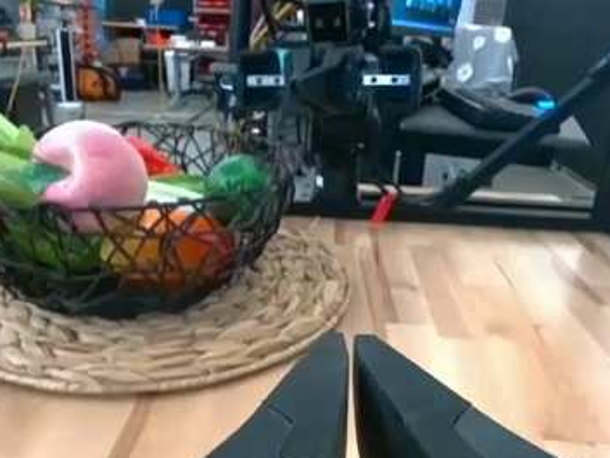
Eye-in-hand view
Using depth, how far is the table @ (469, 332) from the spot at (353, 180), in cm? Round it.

27

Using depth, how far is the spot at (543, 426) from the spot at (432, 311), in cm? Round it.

14

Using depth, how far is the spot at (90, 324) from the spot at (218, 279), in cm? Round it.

10

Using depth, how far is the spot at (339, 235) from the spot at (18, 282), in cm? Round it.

32

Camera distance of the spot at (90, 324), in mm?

411

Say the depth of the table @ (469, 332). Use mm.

434

